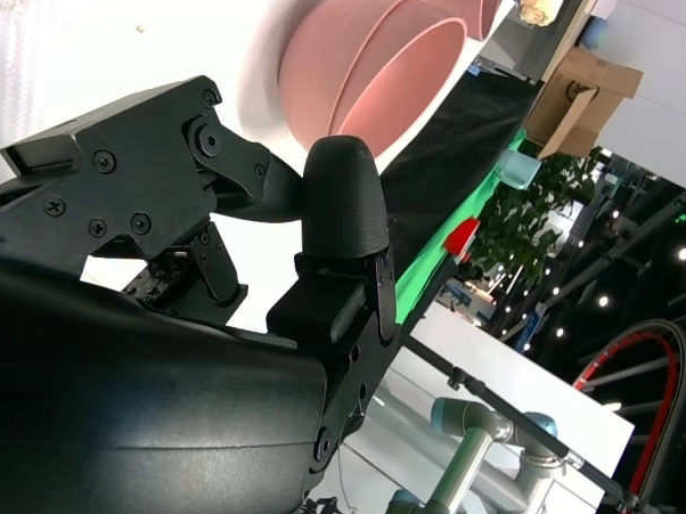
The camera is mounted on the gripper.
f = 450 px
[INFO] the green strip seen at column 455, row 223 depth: 96.0 centimetres
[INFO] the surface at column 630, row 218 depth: 454.1 centimetres
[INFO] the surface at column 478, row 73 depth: 105.6 centimetres
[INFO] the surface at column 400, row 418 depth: 155.7 centimetres
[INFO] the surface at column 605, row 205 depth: 461.3 centimetres
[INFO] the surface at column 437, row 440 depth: 153.1 centimetres
